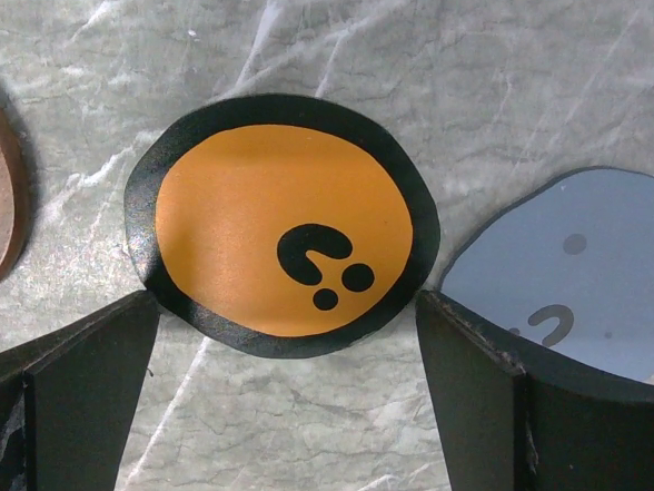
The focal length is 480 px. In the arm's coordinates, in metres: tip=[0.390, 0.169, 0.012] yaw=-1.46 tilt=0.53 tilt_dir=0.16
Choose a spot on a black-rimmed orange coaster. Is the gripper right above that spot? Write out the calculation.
Black-rimmed orange coaster: pixel (284, 225)
Spot straight below the gripper: (286, 298)
Gap right in the image ≈ 0.000 m
Gap up in the image ≈ 0.024 m
Image right, in the arm's axes = (cos(yaw), sin(yaw)) = (cos(-1.46), sin(-1.46)) = (0.111, -0.994)
Image up, in the arm's axes = (-sin(yaw), cos(yaw)) = (0.994, 0.111)
Move = gap right × image right + gap up × image up = 0.000 × (0.111, -0.994) + 0.024 × (0.994, 0.111) = (0.024, 0.003) m
Target = tip + move = (0.390, 0.169) + (0.024, 0.003) = (0.414, 0.172) m
Distance to move = √(0.024² + 0.003²) = 0.024 m
Lined up (within 0.02 m)? 0.024 ≥ 0.02, so no
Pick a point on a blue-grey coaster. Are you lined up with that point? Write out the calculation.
Blue-grey coaster: pixel (582, 269)
Spot straight below the gripper: (286, 298)
Gap right in the image ≈ 0.091 m
Gap up in the image ≈ 0.009 m
Image right, in the arm's axes = (cos(yaw), sin(yaw)) = (cos(-1.46), sin(-1.46)) = (0.111, -0.994)
Image up, in the arm's axes = (-sin(yaw), cos(yaw)) = (0.994, 0.111)
Move = gap right × image right + gap up × image up = 0.091 × (0.111, -0.994) + 0.009 × (0.994, 0.111) = (0.019, -0.089) m
Target = tip + move = (0.390, 0.169) + (0.019, -0.089) = (0.409, 0.080) m
Distance to move = √(0.019² + (-0.089)²) = 0.091 m
Lined up (within 0.02 m)? 0.091 ≥ 0.02, so no
